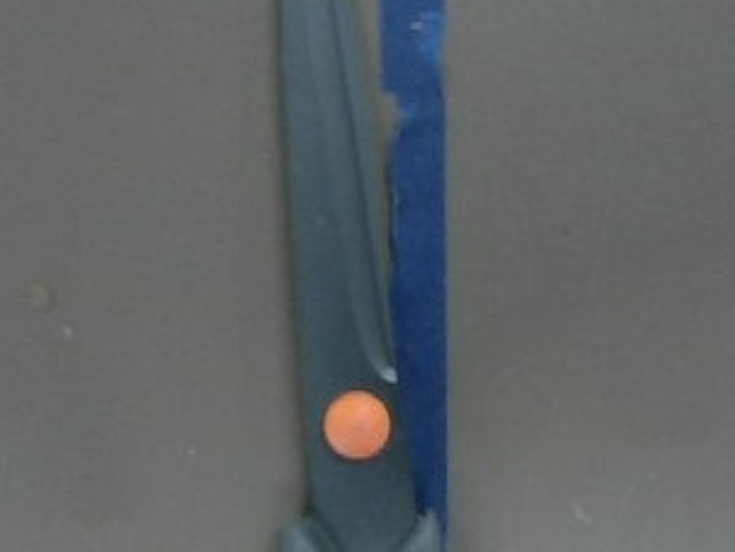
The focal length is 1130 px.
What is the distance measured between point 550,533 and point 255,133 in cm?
7.9

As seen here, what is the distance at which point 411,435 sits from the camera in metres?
0.178

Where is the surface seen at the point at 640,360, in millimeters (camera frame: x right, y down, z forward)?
(44, 14, 181)

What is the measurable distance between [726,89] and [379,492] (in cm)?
8.3

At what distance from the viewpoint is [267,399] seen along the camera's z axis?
0.579ft

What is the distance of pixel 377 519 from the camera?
0.569 ft

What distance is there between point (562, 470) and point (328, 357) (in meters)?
0.043

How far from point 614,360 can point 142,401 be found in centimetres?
7.4

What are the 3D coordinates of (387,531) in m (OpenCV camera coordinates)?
(0.003, 0.039, 0.174)

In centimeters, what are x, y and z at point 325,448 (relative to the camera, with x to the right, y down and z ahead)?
(-0.6, 2.6, 17.3)

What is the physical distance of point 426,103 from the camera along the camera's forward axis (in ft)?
0.569

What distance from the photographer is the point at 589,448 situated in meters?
0.181

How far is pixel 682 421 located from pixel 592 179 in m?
0.042

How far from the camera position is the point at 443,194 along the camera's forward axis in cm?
17.5

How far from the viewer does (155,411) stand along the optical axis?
0.175m

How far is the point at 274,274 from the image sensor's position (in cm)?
17.4

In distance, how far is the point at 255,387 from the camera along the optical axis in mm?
176

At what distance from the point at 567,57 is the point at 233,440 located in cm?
7.9
